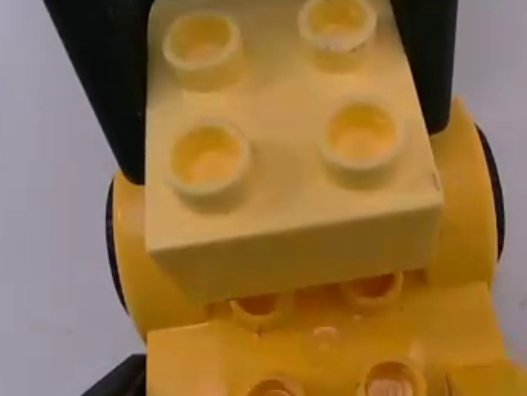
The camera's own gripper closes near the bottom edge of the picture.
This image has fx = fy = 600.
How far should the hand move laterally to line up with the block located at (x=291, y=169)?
Left: 0.7 cm
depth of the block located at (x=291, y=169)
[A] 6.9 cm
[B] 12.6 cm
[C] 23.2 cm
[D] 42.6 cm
A
